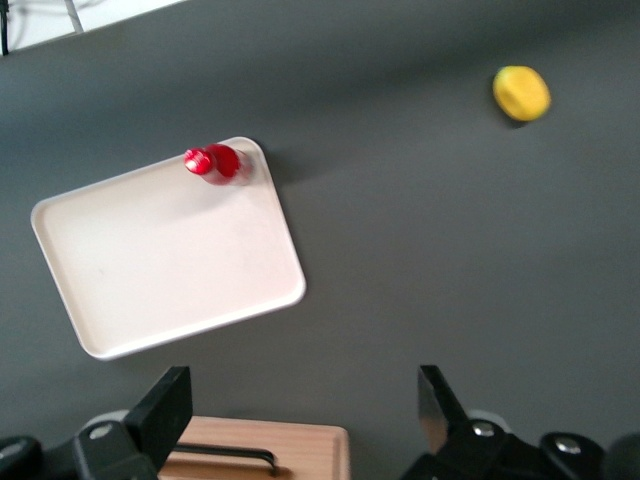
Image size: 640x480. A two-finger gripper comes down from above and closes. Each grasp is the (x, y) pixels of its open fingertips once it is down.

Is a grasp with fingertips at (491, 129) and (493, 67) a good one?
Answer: No

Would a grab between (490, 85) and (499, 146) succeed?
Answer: No

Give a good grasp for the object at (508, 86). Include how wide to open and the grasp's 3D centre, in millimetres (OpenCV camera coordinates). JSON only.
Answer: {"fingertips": [[507, 65], [524, 125]], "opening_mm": 90, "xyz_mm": [280, -213, 559]}

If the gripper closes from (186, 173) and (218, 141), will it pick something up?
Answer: Yes

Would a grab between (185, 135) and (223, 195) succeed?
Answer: Yes

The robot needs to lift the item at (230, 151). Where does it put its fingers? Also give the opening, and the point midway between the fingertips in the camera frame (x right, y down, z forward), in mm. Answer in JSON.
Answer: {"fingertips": [[191, 135], [225, 190]], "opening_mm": 72, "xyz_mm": [-133, -90, 444]}

